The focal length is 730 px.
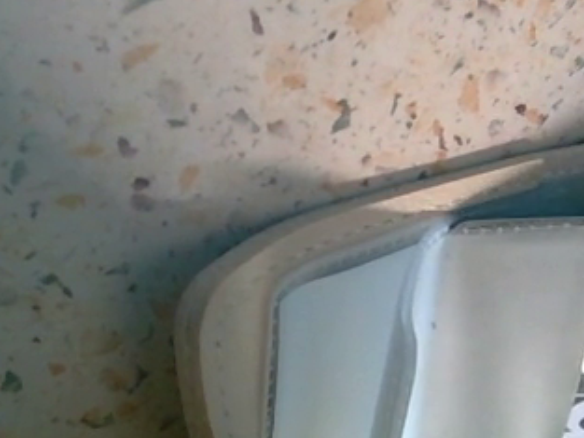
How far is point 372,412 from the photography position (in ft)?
0.332

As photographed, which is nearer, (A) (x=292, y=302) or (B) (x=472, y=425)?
(A) (x=292, y=302)

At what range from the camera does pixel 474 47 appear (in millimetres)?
89

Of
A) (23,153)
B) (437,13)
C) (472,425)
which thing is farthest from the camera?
(472,425)

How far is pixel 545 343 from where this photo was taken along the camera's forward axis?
0.339 ft

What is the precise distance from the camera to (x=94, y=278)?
0.071 m

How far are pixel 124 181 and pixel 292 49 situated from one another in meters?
0.022

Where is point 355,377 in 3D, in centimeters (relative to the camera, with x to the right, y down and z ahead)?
(0.8, 2.1, 9.7)

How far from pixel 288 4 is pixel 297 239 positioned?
0.025 metres

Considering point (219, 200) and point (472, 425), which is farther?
point (472, 425)

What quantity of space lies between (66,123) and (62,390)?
0.093 feet

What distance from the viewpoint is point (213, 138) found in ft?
0.238

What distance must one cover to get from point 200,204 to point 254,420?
1.11 inches

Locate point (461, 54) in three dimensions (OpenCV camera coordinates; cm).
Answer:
(2.0, -1.9, 8.8)

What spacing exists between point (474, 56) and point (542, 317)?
0.037 m

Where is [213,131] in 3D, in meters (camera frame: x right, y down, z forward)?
(-0.008, -0.009, 0.072)

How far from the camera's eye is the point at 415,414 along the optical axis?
0.344 feet

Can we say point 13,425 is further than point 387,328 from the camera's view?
No

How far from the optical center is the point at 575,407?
10.8cm

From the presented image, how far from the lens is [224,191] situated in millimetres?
76

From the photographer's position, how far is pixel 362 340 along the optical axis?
0.095 metres

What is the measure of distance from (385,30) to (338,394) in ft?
0.152

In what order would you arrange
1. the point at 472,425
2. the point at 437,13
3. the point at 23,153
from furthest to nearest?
the point at 472,425 → the point at 437,13 → the point at 23,153
